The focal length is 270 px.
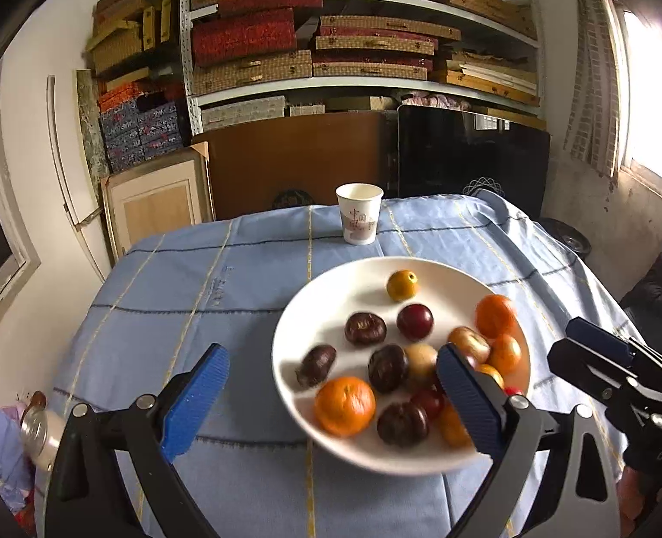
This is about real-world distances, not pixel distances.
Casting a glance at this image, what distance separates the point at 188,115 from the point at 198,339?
3.969 ft

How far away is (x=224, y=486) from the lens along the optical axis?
5.94 inches

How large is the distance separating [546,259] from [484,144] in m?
0.97

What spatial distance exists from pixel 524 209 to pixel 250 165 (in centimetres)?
149.8

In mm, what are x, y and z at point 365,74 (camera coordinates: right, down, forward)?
(153, -865, 940)

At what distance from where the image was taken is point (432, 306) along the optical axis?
30.1 centimetres

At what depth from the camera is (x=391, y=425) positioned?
0.545 feet

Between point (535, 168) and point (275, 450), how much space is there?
65.52 inches

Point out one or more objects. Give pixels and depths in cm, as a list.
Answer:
- paper cup [359,213]: 39.0 cm
- wide white plate [336,283]: 31.0 cm
- red plum [415,321]: 24.6 cm
- small yellow citrus [402,284]: 29.0 cm
- light blue checked tablecloth [232,301]: 33.4 cm

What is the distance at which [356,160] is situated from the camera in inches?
45.03

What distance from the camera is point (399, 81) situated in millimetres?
977

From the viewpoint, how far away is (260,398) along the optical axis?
0.730 ft

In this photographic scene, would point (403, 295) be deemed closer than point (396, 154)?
Yes

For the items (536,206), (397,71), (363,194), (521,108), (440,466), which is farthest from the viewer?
(536,206)

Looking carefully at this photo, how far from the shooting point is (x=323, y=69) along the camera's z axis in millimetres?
913

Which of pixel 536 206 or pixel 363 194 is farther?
pixel 536 206

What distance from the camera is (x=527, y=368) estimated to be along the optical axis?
0.19 metres

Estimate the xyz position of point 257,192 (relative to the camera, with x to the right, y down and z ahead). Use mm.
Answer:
(-340, -356, 1165)
